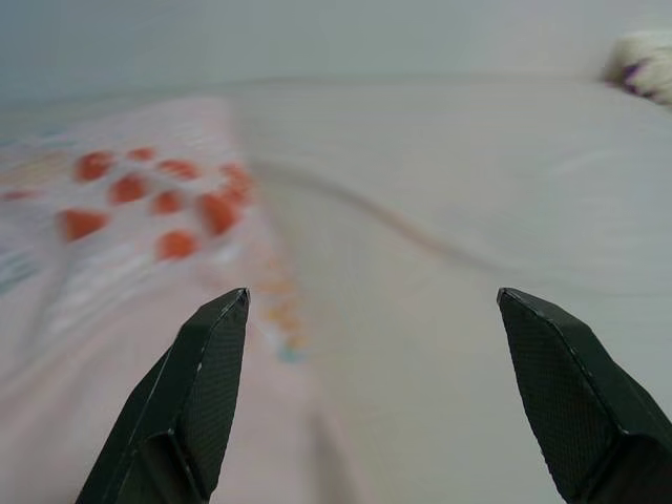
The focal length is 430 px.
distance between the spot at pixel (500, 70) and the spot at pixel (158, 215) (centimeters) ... 81
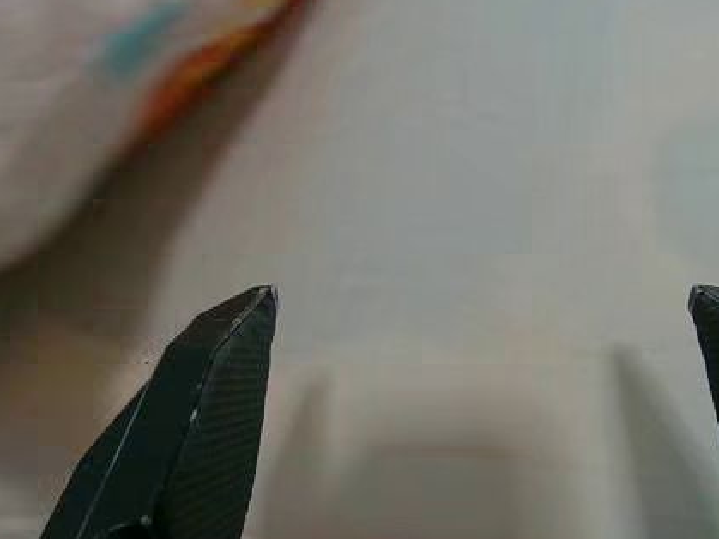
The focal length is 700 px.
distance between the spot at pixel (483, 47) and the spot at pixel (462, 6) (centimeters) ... 3
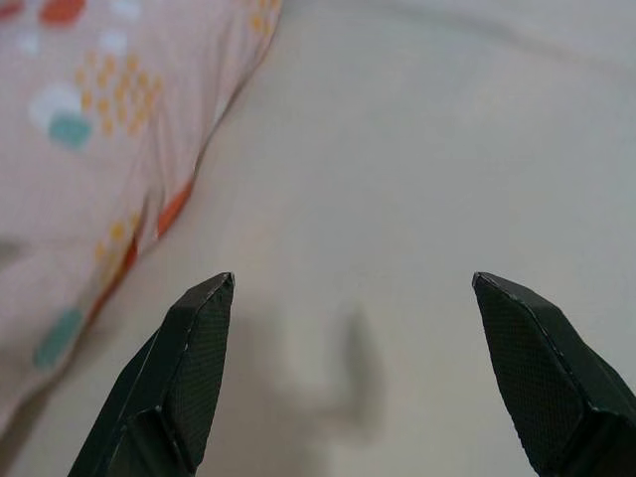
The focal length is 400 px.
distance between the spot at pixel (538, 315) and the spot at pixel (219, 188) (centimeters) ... 25
